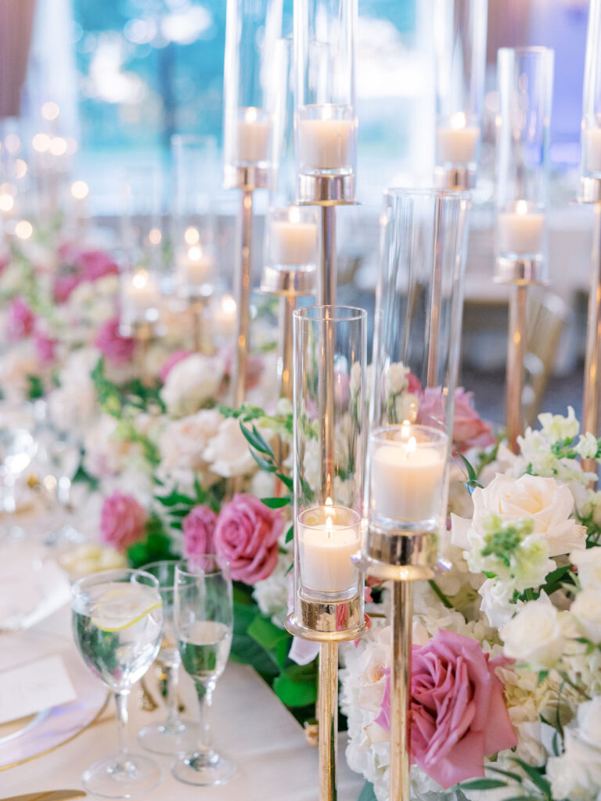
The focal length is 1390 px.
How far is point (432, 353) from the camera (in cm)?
111.3
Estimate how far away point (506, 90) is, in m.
1.734
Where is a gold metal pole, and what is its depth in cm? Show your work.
Location: (242, 302)
Edges: (236, 407), (247, 188)
Apparent size = √((247 - 236)² + (407 - 188)²) = 219 px
Real size ≈ 28.4 cm
Distance from the camera = focal length · real size / apparent size = 1390 · 28.4 / 219 = 180.3 cm
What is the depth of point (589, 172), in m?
1.564
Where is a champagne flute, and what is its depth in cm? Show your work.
Location: (203, 654)
Edges: (203, 554), (205, 785)
Apparent size = √((205 - 203)² + (785 - 554)²) = 231 px
Real size ≈ 22.4 cm
Distance from the camera = focal length · real size / apparent size = 1390 · 22.4 / 231 = 134.8 cm
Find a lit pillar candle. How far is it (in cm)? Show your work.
Location: (407, 478)
Edges: (400, 521), (410, 427)
Apparent size = √((410 - 400)² + (521 - 427)²) = 95 px
Real size ≈ 7.1 cm
Distance from the camera = focal length · real size / apparent size = 1390 · 7.1 / 95 = 103.9 cm
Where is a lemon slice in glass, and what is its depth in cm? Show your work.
Location: (123, 605)
Edges: (91, 619), (156, 593)
Apparent size = √((156 - 91)² + (619 - 593)²) = 70 px
Real size ≈ 6.7 cm
Distance from the camera = focal length · real size / apparent size = 1390 · 6.7 / 70 = 133.0 cm
